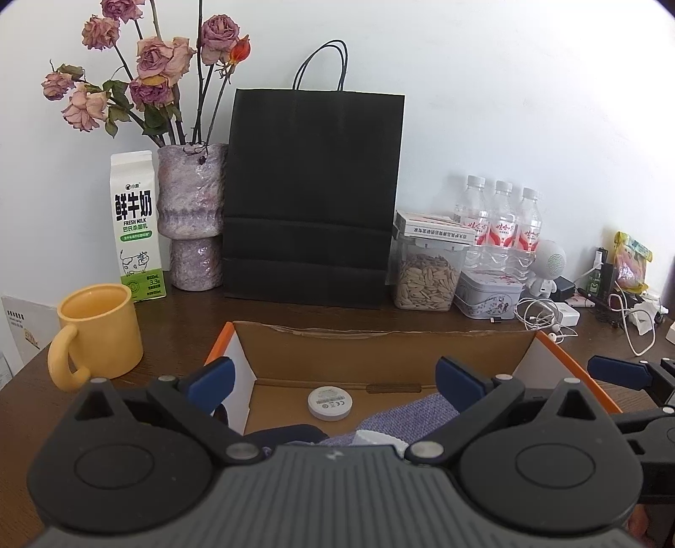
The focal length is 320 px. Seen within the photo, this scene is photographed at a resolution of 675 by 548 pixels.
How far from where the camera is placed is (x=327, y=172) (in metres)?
0.431

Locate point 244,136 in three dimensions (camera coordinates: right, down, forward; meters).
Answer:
(-0.133, -0.212, 0.413)

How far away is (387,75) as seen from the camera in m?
0.468

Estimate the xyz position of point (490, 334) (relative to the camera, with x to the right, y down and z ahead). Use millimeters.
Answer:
(160, 55, 295)

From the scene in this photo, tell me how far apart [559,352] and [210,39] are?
54.0cm

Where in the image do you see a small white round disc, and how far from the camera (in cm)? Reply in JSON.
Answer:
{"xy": [329, 403], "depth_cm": 27.4}

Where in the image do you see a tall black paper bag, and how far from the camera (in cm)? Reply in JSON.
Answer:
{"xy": [314, 194], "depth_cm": 44.2}

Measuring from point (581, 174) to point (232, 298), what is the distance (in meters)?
0.769

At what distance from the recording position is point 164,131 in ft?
1.288

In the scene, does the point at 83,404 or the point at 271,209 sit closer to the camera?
the point at 83,404

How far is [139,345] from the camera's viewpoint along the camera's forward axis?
0.304 meters

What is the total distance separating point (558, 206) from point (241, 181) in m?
0.633

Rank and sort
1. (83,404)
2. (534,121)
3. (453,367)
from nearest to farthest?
(83,404)
(453,367)
(534,121)

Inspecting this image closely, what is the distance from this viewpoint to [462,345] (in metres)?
0.296

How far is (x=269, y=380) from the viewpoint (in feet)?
0.981

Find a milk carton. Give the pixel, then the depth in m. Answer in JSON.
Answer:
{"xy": [136, 228], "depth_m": 0.398}

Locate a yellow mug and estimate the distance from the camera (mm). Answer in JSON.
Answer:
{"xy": [99, 333], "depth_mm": 244}

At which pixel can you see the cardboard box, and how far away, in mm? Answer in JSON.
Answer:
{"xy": [379, 350], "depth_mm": 292}

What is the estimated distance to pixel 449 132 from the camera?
0.503m

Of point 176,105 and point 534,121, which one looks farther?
point 534,121

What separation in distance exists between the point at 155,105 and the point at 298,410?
428mm

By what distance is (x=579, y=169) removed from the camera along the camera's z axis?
51.4cm
